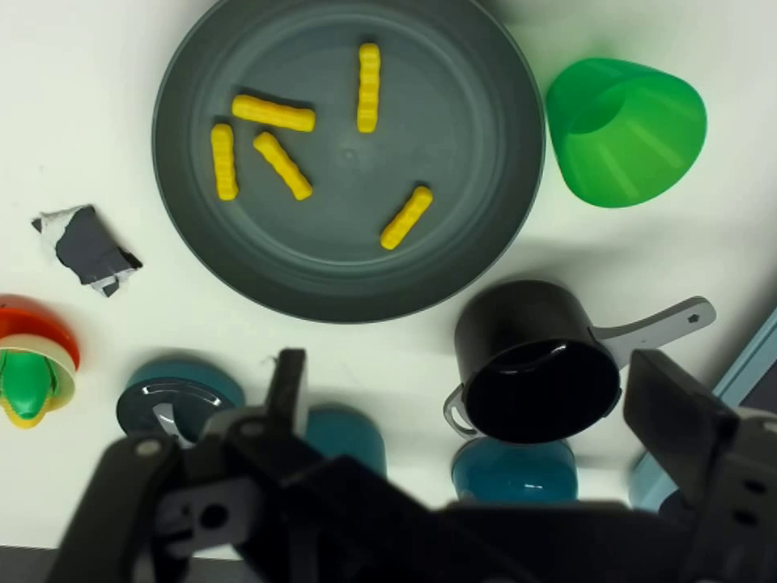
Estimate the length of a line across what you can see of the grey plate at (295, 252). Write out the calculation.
Actual size ~ 25.3 cm
Opposite edges: (154, 161), (542, 161)
Size in pixels = 542 - 154 = 388 px
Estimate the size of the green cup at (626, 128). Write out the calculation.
Actual size ~ 8.1 cm
Opposite edges: (626, 61), (626, 206)
Size in pixels = 206 - 61 = 145 px
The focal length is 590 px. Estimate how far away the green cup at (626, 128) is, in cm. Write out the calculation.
Depth = focal length * actual size / size in pixels = 590 * 8.1 / 145 = 33.0 cm
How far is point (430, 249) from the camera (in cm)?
44.9
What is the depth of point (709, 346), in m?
0.52
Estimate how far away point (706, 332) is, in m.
0.51
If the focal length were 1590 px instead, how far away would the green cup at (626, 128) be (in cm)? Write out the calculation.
Depth = focal length * actual size / size in pixels = 1590 * 8.1 / 145 = 88.8 cm
